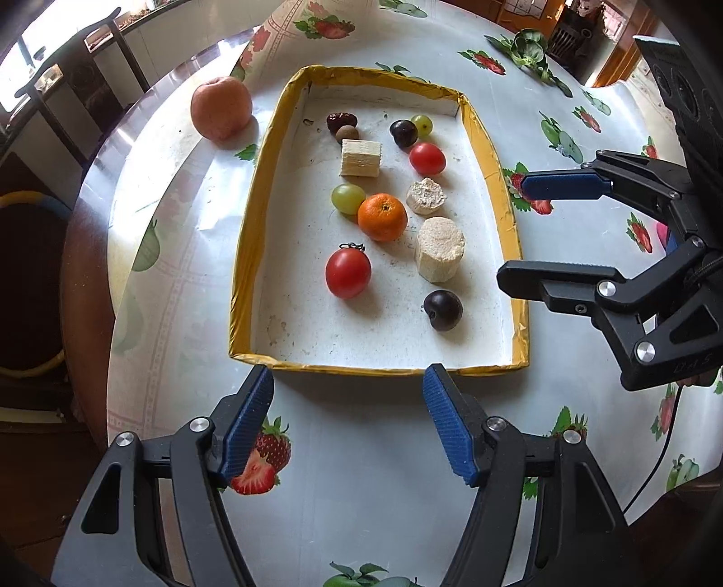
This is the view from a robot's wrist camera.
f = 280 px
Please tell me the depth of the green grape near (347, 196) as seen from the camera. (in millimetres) 196 millimetres
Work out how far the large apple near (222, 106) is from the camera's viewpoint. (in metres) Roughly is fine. 0.20 metres
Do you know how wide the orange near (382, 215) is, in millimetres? 35 millimetres
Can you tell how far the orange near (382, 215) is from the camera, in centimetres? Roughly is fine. 18 centimetres
